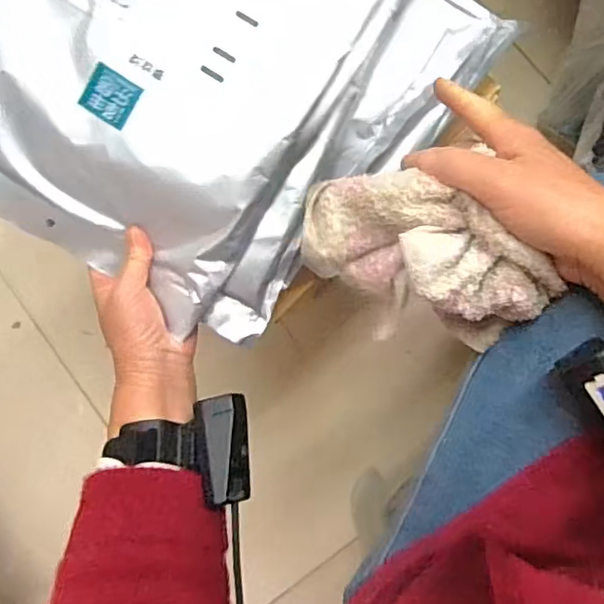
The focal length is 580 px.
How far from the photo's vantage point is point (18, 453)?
1040 millimetres

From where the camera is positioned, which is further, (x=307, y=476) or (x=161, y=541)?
(x=307, y=476)

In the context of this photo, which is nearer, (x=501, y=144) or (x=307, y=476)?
(x=501, y=144)

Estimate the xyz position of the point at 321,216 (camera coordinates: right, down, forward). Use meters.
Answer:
(0.012, -0.053, 0.349)

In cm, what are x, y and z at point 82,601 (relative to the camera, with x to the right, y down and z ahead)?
(-12.5, 16.9, 37.4)

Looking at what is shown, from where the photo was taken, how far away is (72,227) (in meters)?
0.472

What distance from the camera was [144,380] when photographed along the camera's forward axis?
0.440 meters

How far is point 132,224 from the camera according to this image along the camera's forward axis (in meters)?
0.464

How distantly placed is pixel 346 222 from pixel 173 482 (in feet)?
0.699

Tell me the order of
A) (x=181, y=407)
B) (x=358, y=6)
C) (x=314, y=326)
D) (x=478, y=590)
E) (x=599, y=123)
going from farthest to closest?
1. (x=314, y=326)
2. (x=599, y=123)
3. (x=181, y=407)
4. (x=358, y=6)
5. (x=478, y=590)

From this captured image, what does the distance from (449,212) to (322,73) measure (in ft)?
0.531

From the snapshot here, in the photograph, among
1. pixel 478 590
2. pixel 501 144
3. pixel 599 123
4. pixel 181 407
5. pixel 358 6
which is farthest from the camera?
pixel 599 123

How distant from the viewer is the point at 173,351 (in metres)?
0.454

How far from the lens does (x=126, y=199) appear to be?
45.3 cm

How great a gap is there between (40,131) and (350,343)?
21.57 inches

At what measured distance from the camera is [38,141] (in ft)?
1.446

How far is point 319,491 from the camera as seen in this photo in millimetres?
890

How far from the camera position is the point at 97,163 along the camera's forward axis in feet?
1.438

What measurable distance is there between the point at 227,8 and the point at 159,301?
228mm

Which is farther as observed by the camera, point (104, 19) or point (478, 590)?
point (104, 19)

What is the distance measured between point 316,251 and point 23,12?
29.2cm

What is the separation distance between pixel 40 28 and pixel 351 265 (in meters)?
0.293

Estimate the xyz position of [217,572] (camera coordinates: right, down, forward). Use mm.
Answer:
(-53, 170, 409)
